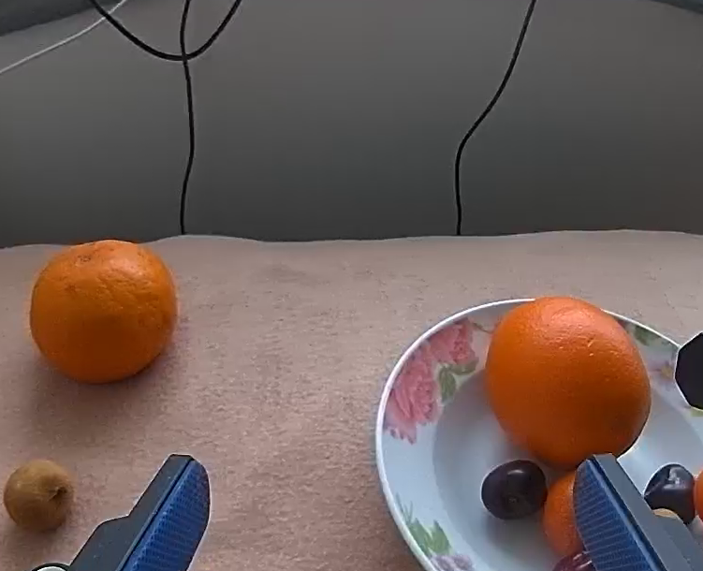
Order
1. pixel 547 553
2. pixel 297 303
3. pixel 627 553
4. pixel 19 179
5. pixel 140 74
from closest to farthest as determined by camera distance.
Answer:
pixel 627 553
pixel 547 553
pixel 297 303
pixel 140 74
pixel 19 179

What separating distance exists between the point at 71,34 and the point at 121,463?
0.327 metres

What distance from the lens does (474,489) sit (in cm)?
21.5

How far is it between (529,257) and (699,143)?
1.090 ft

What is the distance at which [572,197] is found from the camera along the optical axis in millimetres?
532

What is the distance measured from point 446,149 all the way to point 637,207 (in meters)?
0.240

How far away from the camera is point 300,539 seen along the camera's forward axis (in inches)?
7.87

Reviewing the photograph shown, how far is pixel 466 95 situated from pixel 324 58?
4.81 inches

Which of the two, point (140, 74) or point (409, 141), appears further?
point (409, 141)

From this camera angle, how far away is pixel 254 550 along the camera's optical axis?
0.194 metres

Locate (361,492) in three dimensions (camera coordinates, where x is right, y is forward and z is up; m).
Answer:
(0.003, 0.218, -0.082)

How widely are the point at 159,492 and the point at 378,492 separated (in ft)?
0.450

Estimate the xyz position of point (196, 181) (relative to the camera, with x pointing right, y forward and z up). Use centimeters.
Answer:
(-12.8, 45.6, 8.6)

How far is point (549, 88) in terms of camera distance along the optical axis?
1.503 ft

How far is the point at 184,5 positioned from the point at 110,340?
26.9 centimetres

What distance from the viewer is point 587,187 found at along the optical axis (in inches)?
20.78

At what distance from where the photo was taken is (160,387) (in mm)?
250

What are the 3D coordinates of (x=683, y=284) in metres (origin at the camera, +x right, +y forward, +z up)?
(0.230, 0.353, 0.003)

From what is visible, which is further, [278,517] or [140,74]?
[140,74]

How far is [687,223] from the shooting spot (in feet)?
1.931

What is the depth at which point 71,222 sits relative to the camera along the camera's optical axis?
0.459 metres

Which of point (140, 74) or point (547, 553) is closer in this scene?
point (547, 553)

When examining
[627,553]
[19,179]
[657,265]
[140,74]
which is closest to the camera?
[627,553]
